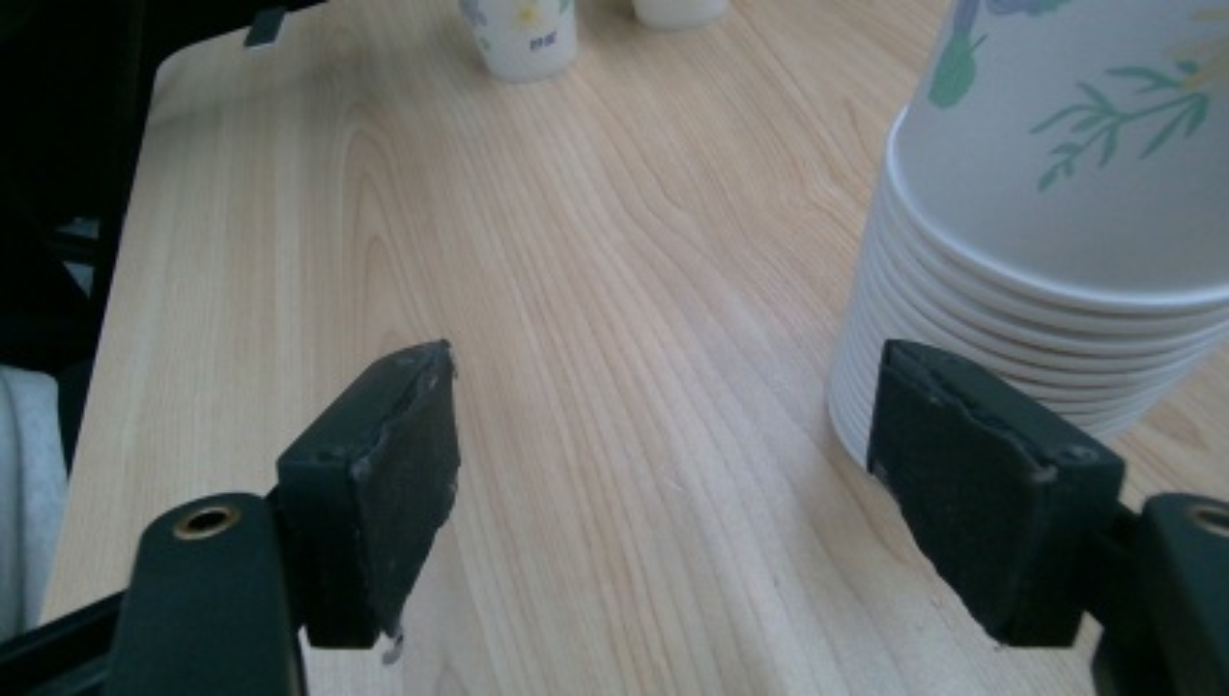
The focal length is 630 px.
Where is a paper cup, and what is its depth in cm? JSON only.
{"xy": [514, 62], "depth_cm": 33.3}
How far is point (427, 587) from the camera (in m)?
0.188
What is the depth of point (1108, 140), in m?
0.089
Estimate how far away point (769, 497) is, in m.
0.189
